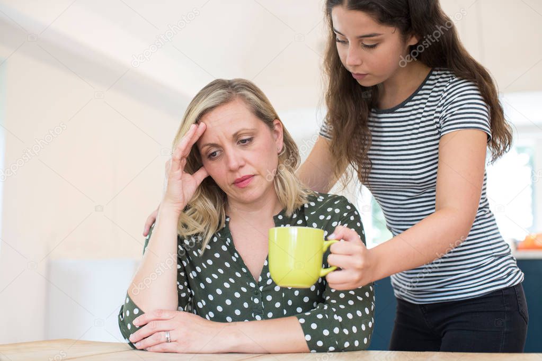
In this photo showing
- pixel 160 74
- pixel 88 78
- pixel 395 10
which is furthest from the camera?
pixel 160 74

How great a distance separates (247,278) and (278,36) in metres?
4.25

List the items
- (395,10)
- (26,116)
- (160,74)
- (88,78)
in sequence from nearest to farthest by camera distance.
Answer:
(395,10)
(26,116)
(88,78)
(160,74)

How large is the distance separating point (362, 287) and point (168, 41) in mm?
3874

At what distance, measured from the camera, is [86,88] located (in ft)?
12.7

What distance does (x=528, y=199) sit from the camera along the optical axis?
682 cm

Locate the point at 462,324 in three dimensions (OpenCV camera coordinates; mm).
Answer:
(424, 318, 1188)

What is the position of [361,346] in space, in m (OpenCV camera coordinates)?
(0.16, 0.30, 0.98)

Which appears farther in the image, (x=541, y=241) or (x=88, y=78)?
(x=541, y=241)

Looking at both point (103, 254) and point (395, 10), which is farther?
point (103, 254)

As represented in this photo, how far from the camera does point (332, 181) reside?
1.48m

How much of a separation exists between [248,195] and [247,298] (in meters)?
0.24

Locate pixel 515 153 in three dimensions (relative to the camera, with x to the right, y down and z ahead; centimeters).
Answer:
(316, -35, 696)

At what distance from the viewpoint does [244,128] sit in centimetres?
125

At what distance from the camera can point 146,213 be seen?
4887 millimetres

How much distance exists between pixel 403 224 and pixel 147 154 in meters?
3.81

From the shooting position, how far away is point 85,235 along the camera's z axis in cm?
385

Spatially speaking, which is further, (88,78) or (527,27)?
(527,27)

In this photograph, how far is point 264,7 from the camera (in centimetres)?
457

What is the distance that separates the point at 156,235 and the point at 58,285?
8.44 ft

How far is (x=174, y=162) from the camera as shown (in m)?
1.23

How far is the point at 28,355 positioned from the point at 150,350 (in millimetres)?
195

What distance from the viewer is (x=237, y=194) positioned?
48.7 inches
